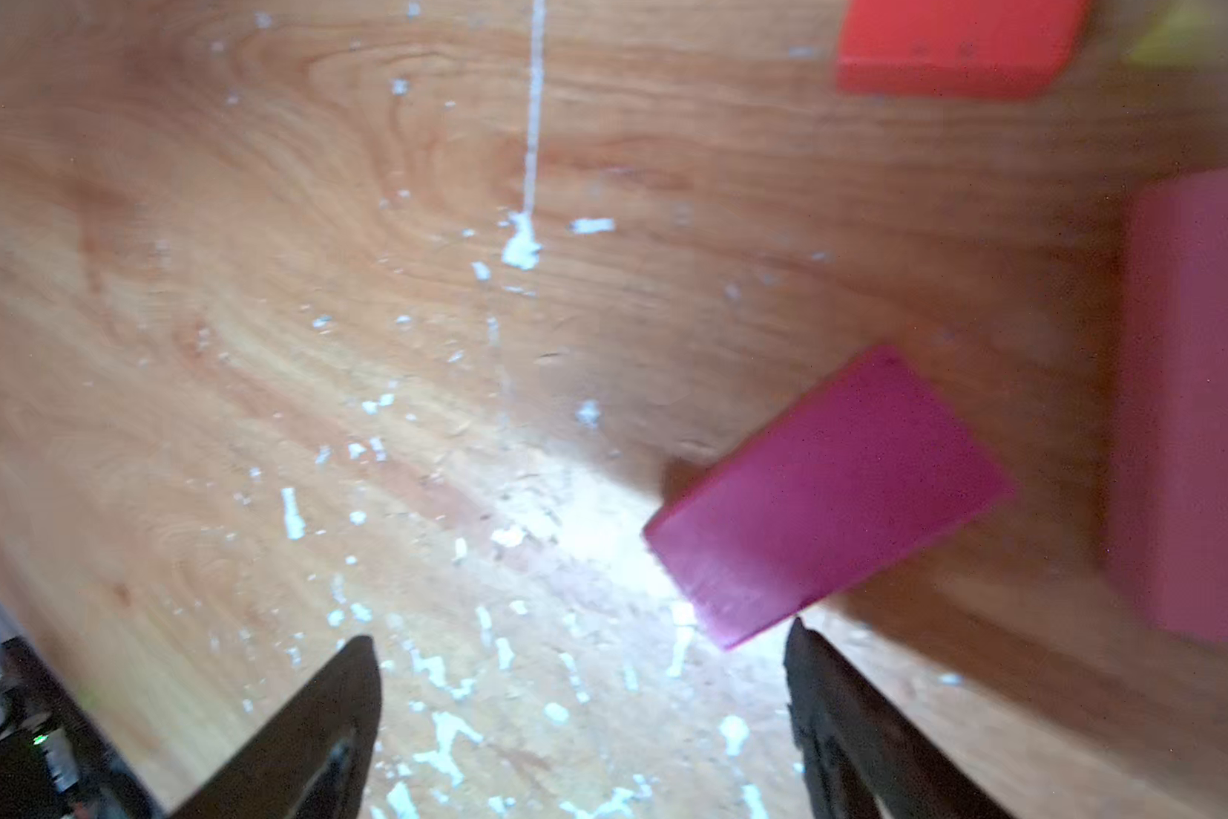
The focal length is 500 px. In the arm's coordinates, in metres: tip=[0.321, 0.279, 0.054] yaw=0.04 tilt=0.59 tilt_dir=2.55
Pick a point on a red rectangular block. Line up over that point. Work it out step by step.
Red rectangular block: at (967, 10)
Going straight down, the gripper lands at: (657, 574)
Offset right in the image ≈ 0.053 m
Offset up in the image ≈ 0.104 m
Image right, in the arm's axes = (cos(yaw), sin(yaw)) = (cos(0.04), sin(0.04)) = (0.999, 0.040)
Image up, in the arm's axes = (-sin(yaw), cos(yaw)) = (-0.040, 0.999)
Move = offset right * image right + offset up * image up = 0.053 * (0.999, 0.040) + 0.104 * (-0.040, 0.999) = (0.049, 0.106) m
Target = tip + move = (0.321, 0.279) + (0.049, 0.106) = (0.370, 0.385) m
Distance to move = sqrt(0.049^2 + 0.106^2) = 0.117 m
Lined up already (within 0.02 m)? 0.117 >= 0.02, so no
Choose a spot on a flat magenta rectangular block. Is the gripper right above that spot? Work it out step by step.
Flat magenta rectangular block: at (827, 497)
Going straight down, the gripper lands at: (657, 574)
Offset right in the image ≈ 0.038 m
Offset up in the image ≈ 0.029 m
Image right, in the arm's axes = (cos(yaw), sin(yaw)) = (cos(0.04), sin(0.04)) = (0.999, 0.040)
Image up, in the arm's axes = (-sin(yaw), cos(yaw)) = (-0.040, 0.999)
Move = offset right * image right + offset up * image up = 0.038 * (0.999, 0.040) + 0.029 * (-0.040, 0.999) = (0.037, 0.030) m
Target = tip + move = (0.321, 0.279) + (0.037, 0.030) = (0.358, 0.309) m
Distance to move = sqrt(0.037^2 + 0.030^2) = 0.048 m
Lined up (within 0.02 m)? 0.048 >= 0.02, so no
